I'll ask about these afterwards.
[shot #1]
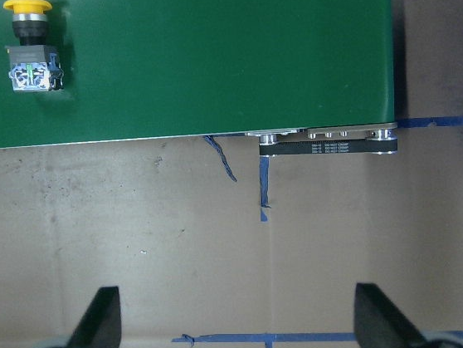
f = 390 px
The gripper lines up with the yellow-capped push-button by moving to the left.
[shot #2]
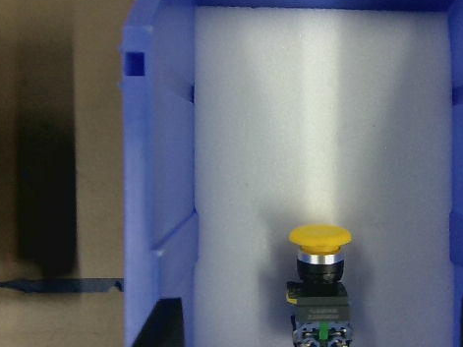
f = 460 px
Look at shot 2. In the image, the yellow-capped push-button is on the right.
